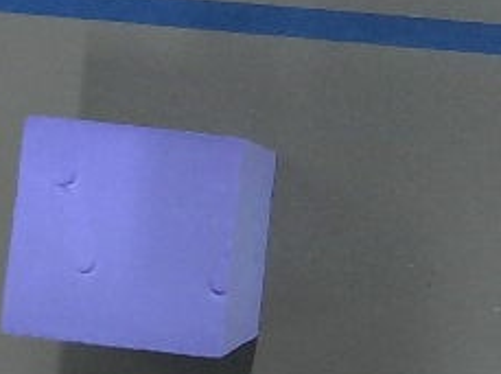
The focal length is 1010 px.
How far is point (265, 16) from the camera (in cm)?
33.3
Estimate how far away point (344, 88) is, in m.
0.331
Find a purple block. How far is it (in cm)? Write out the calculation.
Location: (138, 246)
Endpoints: (14, 223), (264, 252)
Size in pixels = √((264 - 14)² + (252 - 223)²) = 252 px
True size ≈ 7.3 cm
Distance = focal length × true size / size in pixels = 1010 × 7.3 / 252 = 29.3 cm
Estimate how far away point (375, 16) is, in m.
0.332
